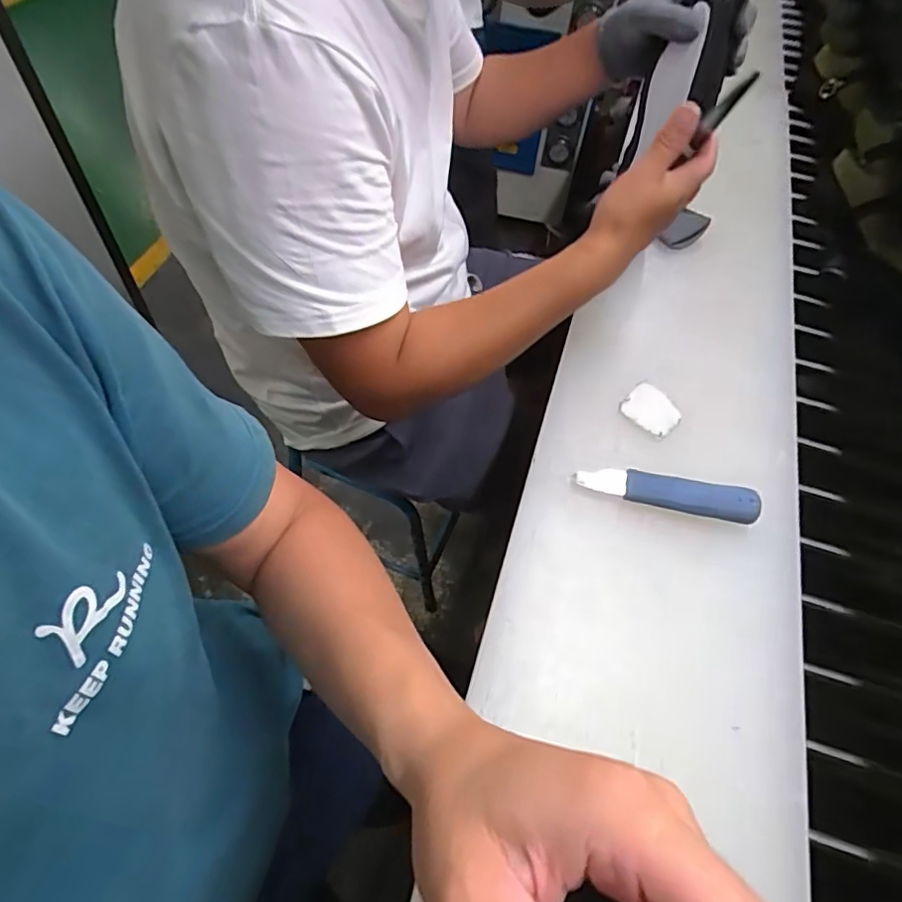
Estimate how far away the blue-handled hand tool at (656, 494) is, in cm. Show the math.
Edge pixels: (572, 477), (761, 509)
Real span across the view: about 17.2 cm
Span in pixels = sqrt((761 - 572)^2 + (509 - 477)^2) = 192 px
Focal length: about 580 px
Depth = focal length * real span / span in pixels = 580 * 17.2 / 192 = 52.0 cm
